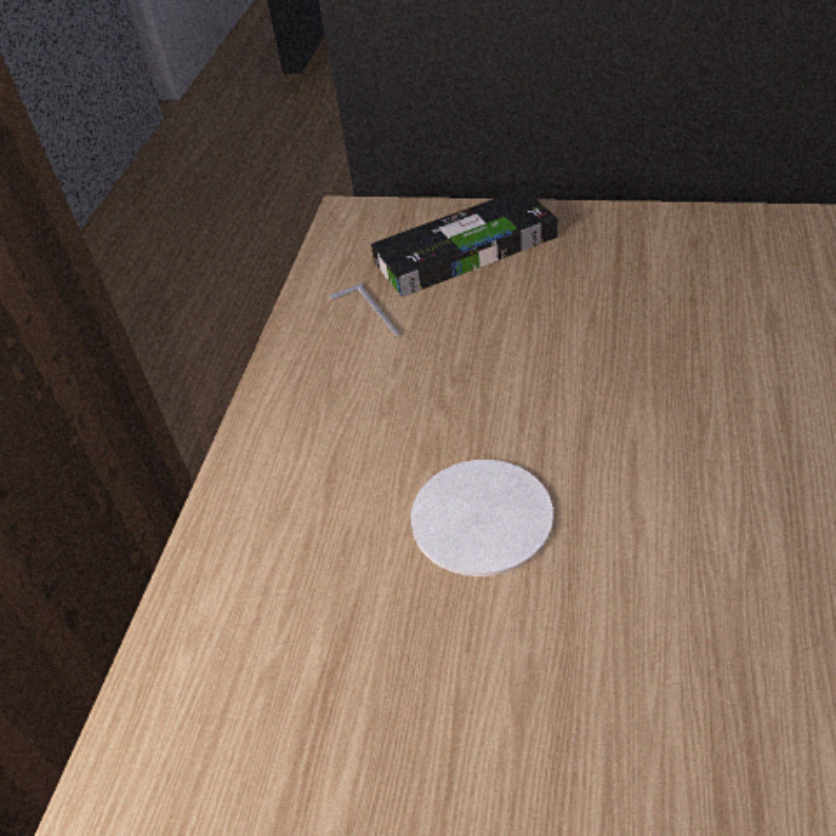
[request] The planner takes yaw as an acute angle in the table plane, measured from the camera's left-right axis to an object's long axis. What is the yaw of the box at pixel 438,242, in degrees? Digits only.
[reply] 26
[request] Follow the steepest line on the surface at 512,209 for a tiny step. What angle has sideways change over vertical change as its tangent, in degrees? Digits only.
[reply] 90
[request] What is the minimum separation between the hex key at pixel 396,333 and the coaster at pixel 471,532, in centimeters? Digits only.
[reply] 15
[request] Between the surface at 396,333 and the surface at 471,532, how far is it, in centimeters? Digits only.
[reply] 21
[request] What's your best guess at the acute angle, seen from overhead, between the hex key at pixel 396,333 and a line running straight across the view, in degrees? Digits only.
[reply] 63
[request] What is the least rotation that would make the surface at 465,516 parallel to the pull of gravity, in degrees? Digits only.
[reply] 90
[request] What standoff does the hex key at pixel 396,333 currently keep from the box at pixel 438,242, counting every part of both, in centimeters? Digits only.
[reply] 2
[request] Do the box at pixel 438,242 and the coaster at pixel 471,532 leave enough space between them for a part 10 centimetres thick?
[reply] Yes
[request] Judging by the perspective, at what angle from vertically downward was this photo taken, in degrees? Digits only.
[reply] 44
